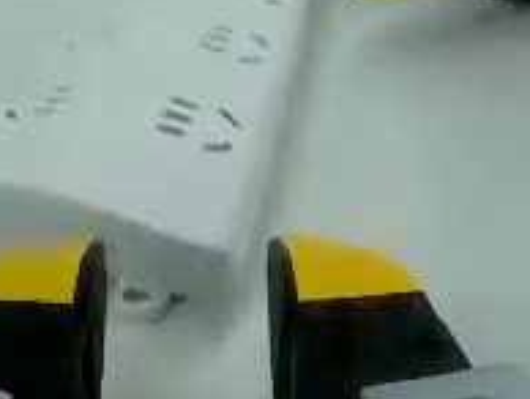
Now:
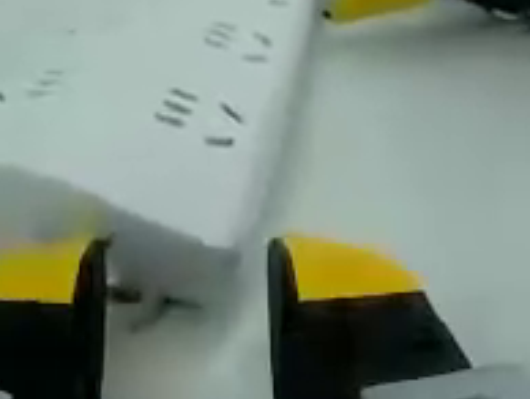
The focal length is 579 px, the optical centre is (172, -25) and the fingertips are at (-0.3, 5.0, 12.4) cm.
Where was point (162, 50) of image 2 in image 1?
[163, 57]
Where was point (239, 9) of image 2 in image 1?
[235, 10]
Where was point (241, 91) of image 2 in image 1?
[238, 95]
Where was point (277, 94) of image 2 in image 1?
[272, 95]
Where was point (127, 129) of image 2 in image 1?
[131, 141]
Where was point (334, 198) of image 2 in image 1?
[335, 195]
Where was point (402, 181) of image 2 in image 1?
[402, 172]
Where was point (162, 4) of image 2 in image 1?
[161, 9]
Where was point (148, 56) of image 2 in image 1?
[150, 63]
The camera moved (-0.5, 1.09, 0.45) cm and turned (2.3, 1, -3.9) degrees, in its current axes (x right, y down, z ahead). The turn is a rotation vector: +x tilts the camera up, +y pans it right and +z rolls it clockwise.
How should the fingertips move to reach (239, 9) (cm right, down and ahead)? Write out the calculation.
Match in image 1: (235, 10)
Lens distortion: small
Without the rotation = (235, 10) rotated by (-2.3, -1, 3.9) degrees = (222, 37)
Parallax in y = 37 - 9 = 28 px
Pixels from centre = 37 - (-25) = 62 px
Depth = (focal length · move down - pixels from centre · move ahead) / parallax = (579 · 1.09 - 62 · 0.45) / 28 = (631.11 - 27.9) / 28 = 603.21 / 28 = 21.5 cm
Right of the camera = (x - centre x) · depth / focal length = (239 - 172) · 21.5 / 579 = 2.5 cm
Down from the camera = (y - centre y) · depth / focal length = (9 - (-25)) · 21.5 / 579 = 1.3 cm
Offset = (right, down, depth) - fingertips = (2.5, 1.3, 21.5) - (-0.3, 5.0, 12.4) = (2.8, -3.7, 9.1) cm
If I closed now, would that point be between the fingertips? no
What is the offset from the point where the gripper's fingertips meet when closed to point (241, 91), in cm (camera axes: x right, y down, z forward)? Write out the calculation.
Match in image 1: (238, 95)
Lens distortion: small
Without the rotation = (238, 95) rotated by (-2.3, -1, 3.9) degrees = (219, 123)
Parallax in y = 123 - 91 = 32 px
Pixels from centre = 123 - (-25) = 148 px
Depth = (focal length · move down - pixels from centre · move ahead) / parallax = (579 · 1.09 - 148 · 0.45) / 32 = (631.11 - 66.6) / 32 = 564.51 / 32 = 17.6 cm
Right of the camera = (x - centre x) · depth / focal length = (241 - 172) · 17.6 / 579 = 2.1 cm
Down from the camera = (y - centre y) · depth / focal length = (91 - (-25)) · 17.6 / 579 = 3.5 cm
Offset = (right, down, depth) - fingertips = (2.1, 3.5, 17.6) - (-0.3, 5.0, 12.4) = (2.4, -1.5, 5.2) cm
If I closed now, would that point be between the fingertips? no
